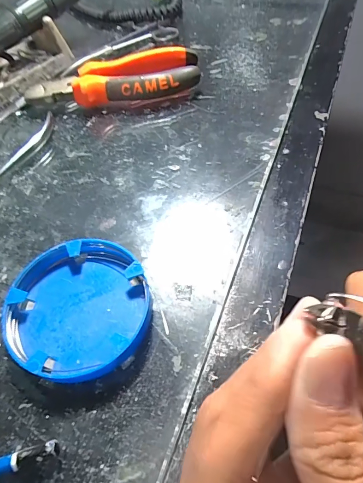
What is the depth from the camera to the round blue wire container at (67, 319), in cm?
19.1
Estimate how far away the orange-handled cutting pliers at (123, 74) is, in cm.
30.3
